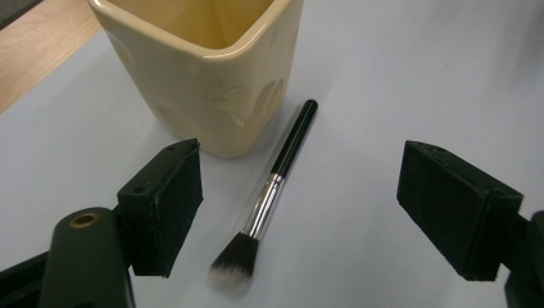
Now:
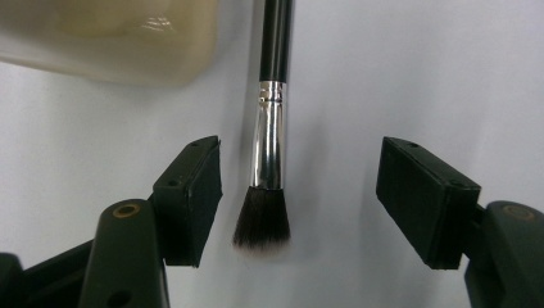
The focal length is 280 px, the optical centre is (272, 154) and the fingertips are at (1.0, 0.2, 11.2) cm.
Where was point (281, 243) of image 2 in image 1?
[246, 276]
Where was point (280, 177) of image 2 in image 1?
[261, 232]
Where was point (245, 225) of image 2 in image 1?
[225, 254]
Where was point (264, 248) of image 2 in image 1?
[232, 273]
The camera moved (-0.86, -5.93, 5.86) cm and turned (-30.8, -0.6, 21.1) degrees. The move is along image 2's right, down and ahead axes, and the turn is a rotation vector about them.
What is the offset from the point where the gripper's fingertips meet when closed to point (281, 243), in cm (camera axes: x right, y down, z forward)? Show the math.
Same point in image 1: (246, 276)
Lens distortion: small
Without the rotation = (246, 276) rotated by (30.8, 0.6, -21.1) degrees = (266, 122)
Shift in y = 122 - 243 = -121 px
Pixels from centre = 122 - 154 = -32 px
Depth = (focal length × move down - pixels from centre × move ahead) / shift = (280 × (-5.93) - (-32) × 5.86) / (-121) = (-1660.4 - (-187.52)) / (-121) = -1472.88 / (-121) = 12.2 cm
Right of the camera = (x - centre x) × depth / focal length = (281 - 272) × 12.2 / 280 = 0.4 cm
Down from the camera = (y - centre y) × depth / focal length = (243 - 154) × 12.2 / 280 = 3.9 cm
Offset = (right, down, depth) - fingertips = (0.4, 3.9, 12.2) - (1.0, 0.2, 11.2) = (-0.6, 3.7, 1.0) cm
Between the fingers? no
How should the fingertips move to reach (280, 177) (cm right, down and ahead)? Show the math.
Same point in image 1: (261, 232)
Lens distortion: small
Without the rotation = (261, 232) rotated by (30.8, 0.6, -21.1) degrees = (265, 79)
Shift in y = 79 - 177 = -98 px
Pixels from centre = 79 - 154 = -75 px
Depth = (focal length × move down - pixels from centre × move ahead) / shift = (280 × (-5.93) - (-75) × 5.86) / (-98) = (-1660.4 - (-439.5)) / (-98) = -1220.9 / (-98) = 12.5 cm
Right of the camera = (x - centre x) × depth / focal length = (280 - 272) × 12.5 / 280 = 0.4 cm
Down from the camera = (y - centre y) × depth / focal length = (177 - 154) × 12.5 / 280 = 1.0 cm
Offset = (right, down, depth) - fingertips = (0.4, 1.0, 12.5) - (1.0, 0.2, 11.2) = (-0.6, 0.8, 1.3) cm
Between the fingers? maybe
